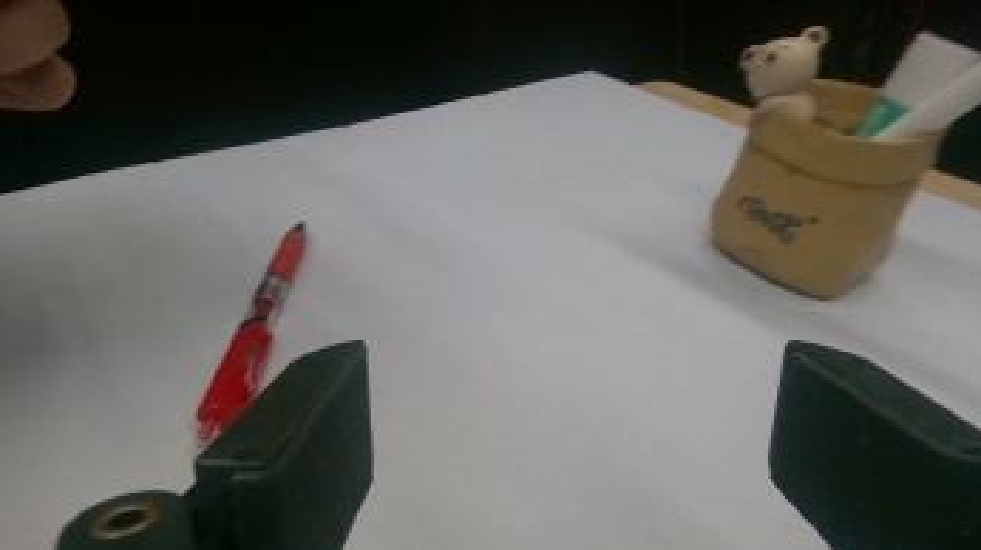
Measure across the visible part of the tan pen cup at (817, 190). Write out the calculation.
Actual size ≈ 9.8 cm
Endpoints: (774, 278), (869, 88)
Size in pixels = √((869 − 774)² + (278 − 88)²) = 212 px
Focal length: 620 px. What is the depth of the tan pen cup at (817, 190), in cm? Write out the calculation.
Distance = focal length × actual size / size in pixels = 620 × 9.8 / 212 = 28.7 cm
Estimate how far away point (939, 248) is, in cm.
33.5
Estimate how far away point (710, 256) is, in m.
0.319
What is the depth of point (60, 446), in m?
0.206
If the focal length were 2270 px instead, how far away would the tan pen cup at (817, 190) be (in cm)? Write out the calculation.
Distance = focal length × actual size / size in pixels = 2270 × 9.8 / 212 = 104.9 cm
